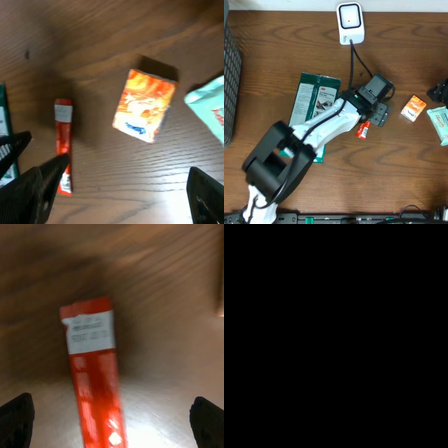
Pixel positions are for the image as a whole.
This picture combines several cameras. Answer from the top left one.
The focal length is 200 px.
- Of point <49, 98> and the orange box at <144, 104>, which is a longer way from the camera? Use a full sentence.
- Ranking point <49, 98> and the orange box at <144, 104> by depth, the farther comes out as point <49, 98>.
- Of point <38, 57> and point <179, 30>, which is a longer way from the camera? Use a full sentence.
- Ranking point <38, 57> and point <179, 30> by depth, the farther comes out as point <38, 57>.
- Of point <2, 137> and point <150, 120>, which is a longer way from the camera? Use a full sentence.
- Ranking point <2, 137> and point <150, 120> by depth, the farther comes out as point <2, 137>.
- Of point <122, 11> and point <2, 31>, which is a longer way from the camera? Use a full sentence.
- Ranking point <122, 11> and point <2, 31> by depth, the farther comes out as point <2, 31>.
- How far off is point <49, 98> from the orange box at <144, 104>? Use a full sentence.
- Taking depth into account, the orange box at <144, 104> and point <49, 98> are 16.9 centimetres apart.
